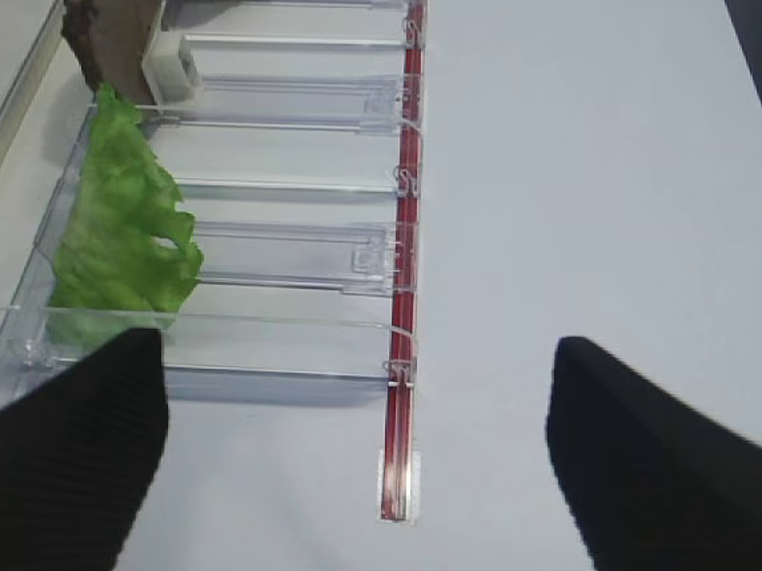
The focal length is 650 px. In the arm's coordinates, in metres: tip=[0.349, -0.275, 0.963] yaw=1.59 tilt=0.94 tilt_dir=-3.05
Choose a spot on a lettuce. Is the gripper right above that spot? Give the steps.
Lettuce: pixel (128, 257)
Where the gripper would land: (402, 510)
Gap right in the image: about -0.109 m
Gap up in the image: about 0.091 m
Image right, in the arm's axes = (cos(yaw), sin(yaw)) = (cos(1.59), sin(1.59)) = (-0.019, 1.000)
Image up, in the arm's axes = (-sin(yaw), cos(yaw)) = (-1.000, -0.019)
Move = gap right * image right + gap up * image up = -0.109 * (-0.019, 1.000) + 0.091 * (-1.000, -0.019) = (-0.089, -0.111) m
Goal = tip + move = (0.349, -0.275) + (-0.089, -0.111) = (0.260, -0.386) m
Distance to move = sqrt((-0.089)^2 + (-0.111)^2) = 0.142 m
Lined up (within 0.02 m)? 0.142 >= 0.02, so no
